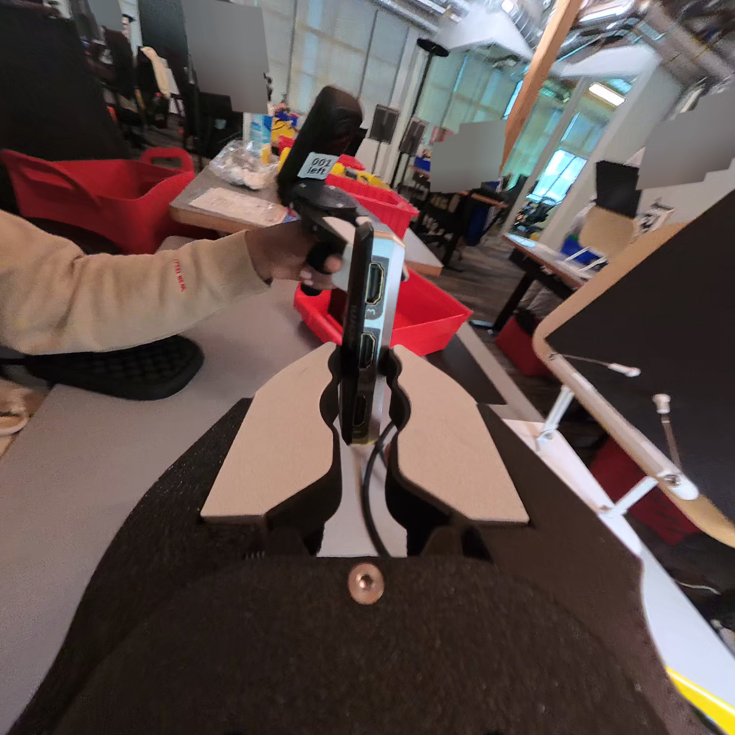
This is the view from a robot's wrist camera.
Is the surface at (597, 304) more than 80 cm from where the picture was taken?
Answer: No
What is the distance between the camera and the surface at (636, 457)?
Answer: 33.5 cm
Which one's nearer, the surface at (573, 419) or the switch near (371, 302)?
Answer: The switch near (371, 302)
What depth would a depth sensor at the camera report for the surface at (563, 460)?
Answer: 51.4 cm
